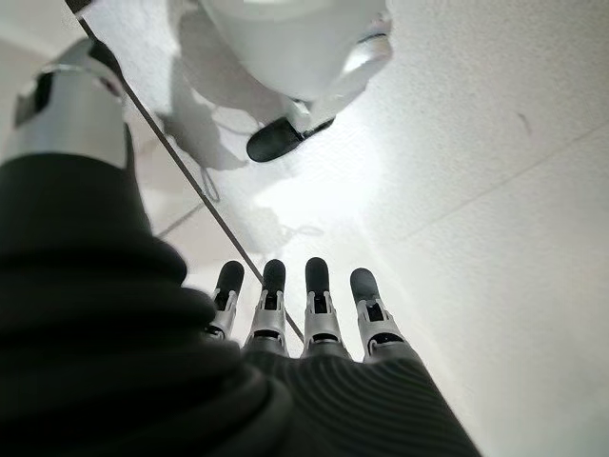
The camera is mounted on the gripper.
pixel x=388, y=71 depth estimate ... 58.1 cm
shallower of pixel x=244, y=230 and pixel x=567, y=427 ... pixel x=244, y=230
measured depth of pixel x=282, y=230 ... 63.1 cm
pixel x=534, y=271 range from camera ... 68.3 cm
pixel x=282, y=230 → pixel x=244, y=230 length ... 8.0 cm
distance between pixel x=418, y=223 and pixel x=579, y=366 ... 54.7 cm
